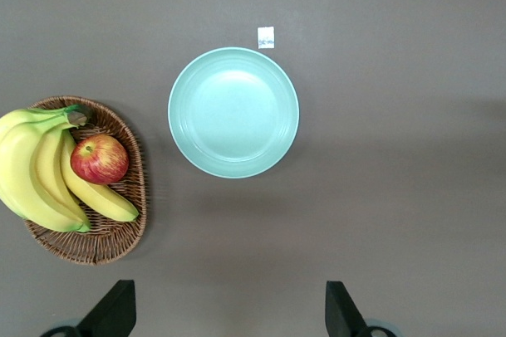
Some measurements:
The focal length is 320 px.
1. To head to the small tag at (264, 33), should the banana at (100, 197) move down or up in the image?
up
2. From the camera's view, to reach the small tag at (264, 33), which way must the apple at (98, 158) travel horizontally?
right
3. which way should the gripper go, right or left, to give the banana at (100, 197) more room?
right
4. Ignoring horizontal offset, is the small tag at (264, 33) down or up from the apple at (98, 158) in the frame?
up
